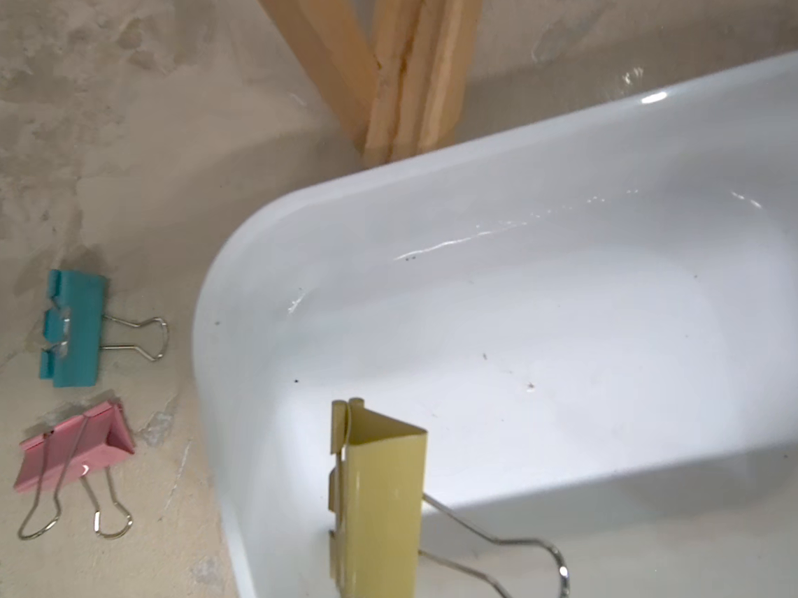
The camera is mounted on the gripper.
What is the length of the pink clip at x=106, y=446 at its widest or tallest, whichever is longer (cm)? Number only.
5.2

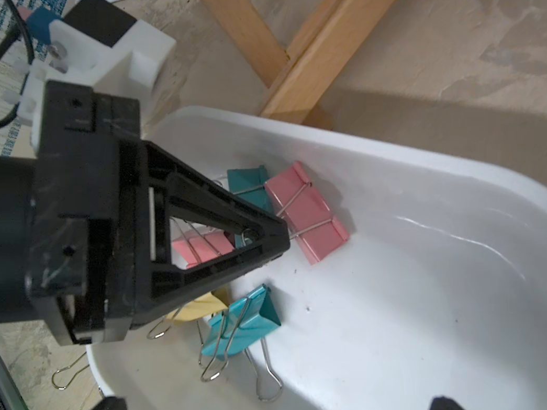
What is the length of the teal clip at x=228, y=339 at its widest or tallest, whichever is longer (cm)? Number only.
5.5

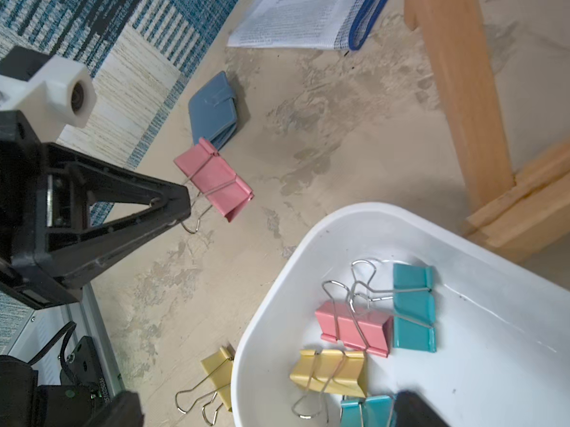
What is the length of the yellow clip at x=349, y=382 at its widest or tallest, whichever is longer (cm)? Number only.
5.4

